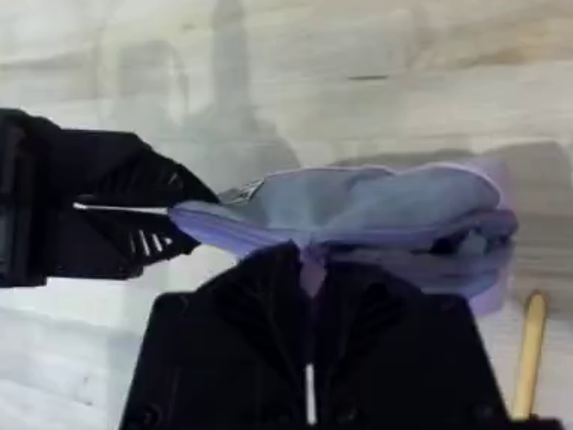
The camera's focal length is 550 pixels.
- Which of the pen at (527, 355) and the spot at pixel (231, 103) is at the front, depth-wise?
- The pen at (527, 355).
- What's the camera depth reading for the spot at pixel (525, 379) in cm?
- 35.3 cm.
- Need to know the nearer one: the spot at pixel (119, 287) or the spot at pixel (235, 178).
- The spot at pixel (235, 178).
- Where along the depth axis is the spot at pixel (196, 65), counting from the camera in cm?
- 47.6 cm.
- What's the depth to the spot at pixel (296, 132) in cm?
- 43.1 cm.
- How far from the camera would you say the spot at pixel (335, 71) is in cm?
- 41.0 cm.
